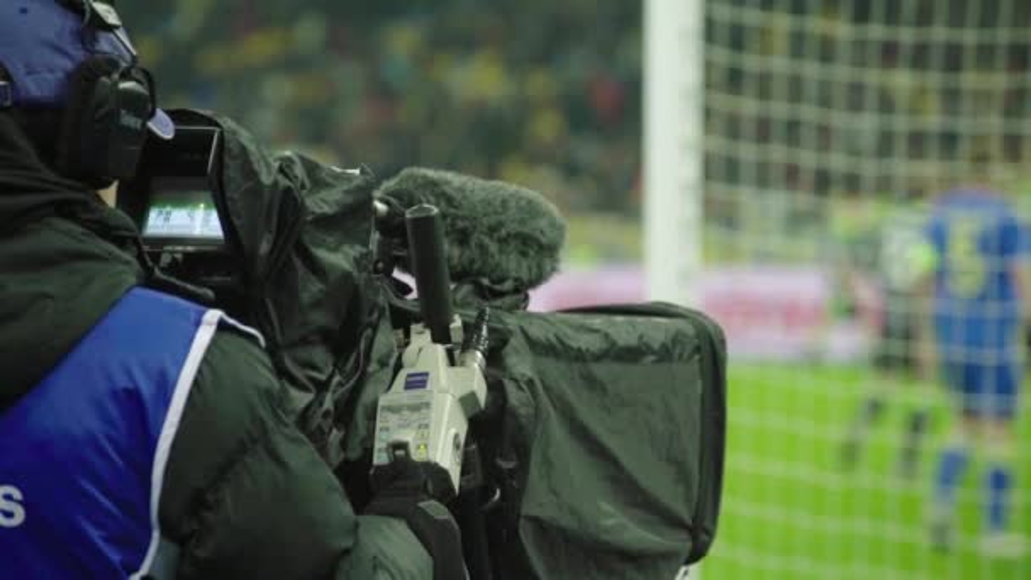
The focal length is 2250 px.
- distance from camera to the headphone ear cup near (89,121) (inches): 72
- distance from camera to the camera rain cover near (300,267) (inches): 79
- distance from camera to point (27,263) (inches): 71
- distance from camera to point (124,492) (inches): 71
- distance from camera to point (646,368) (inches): 90
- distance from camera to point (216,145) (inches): 77
